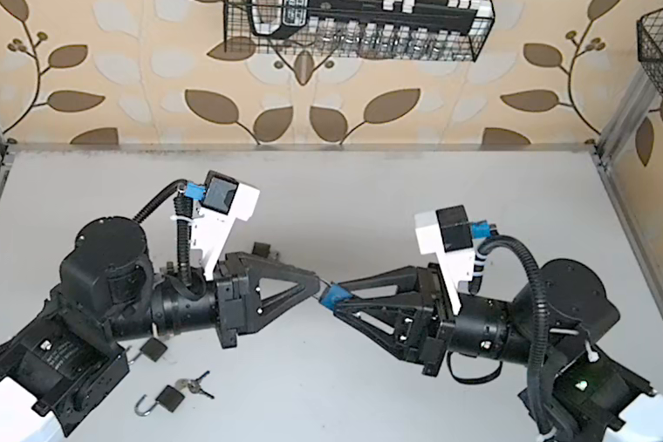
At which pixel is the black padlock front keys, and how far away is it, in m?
(171, 397), 0.915 m
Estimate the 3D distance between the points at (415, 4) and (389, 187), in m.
0.45
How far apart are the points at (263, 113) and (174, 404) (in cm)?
56.0
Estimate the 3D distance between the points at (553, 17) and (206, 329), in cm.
82.8
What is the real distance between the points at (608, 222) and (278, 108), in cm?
62.0
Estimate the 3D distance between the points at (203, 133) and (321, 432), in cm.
60.9
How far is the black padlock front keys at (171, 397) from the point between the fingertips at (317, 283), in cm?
40.9
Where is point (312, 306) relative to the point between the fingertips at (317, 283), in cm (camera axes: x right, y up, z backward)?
-0.4, -2.1, 0.0
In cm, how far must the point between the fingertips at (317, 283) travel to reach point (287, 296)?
3.1
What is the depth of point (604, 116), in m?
1.20
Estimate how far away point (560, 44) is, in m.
1.09
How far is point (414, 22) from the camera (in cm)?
85.9
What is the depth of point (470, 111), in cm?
120.1
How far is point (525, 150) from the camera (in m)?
1.26
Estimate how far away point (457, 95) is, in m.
1.18
